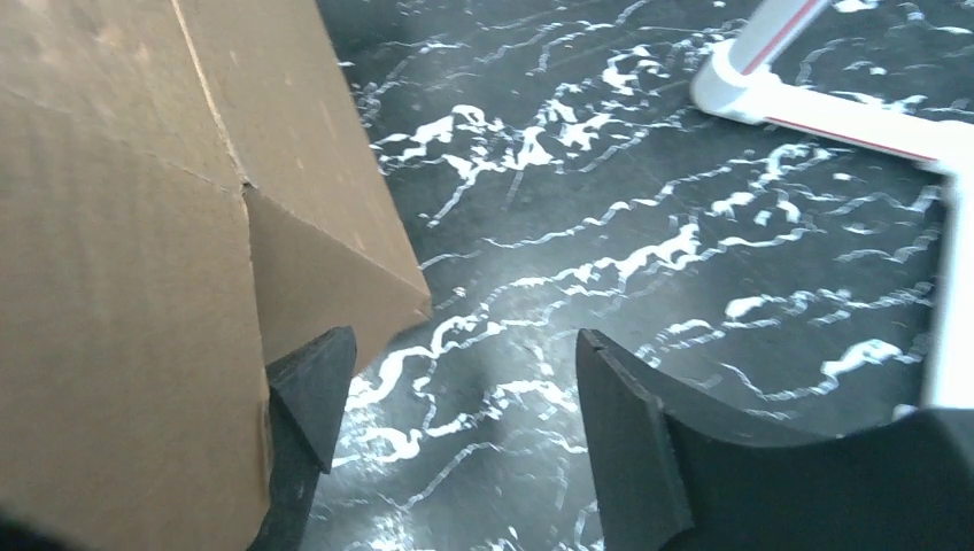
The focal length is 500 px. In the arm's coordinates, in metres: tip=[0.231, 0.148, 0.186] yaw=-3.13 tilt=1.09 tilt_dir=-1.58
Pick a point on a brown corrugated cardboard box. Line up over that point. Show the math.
Brown corrugated cardboard box: pixel (205, 238)
Going straight down, the gripper lands at: (462, 366)
Offset right in the image ≈ -0.037 m
Offset up in the image ≈ 0.007 m
Image right, in the arm's axes = (cos(yaw), sin(yaw)) = (cos(-3.13), sin(-3.13)) = (-1.000, -0.012)
Image up, in the arm's axes = (-sin(yaw), cos(yaw)) = (0.012, -1.000)
Move = offset right · image right + offset up · image up = -0.037 · (-1.000, -0.012) + 0.007 · (0.012, -1.000) = (0.037, -0.007) m
New position = tip + move = (0.231, 0.148) + (0.037, -0.007) = (0.268, 0.141) m
Distance to move = √(0.037² + (-0.007)²) = 0.038 m
Lined up to begin with (within 0.02 m)? 0.038 ≥ 0.02, so no
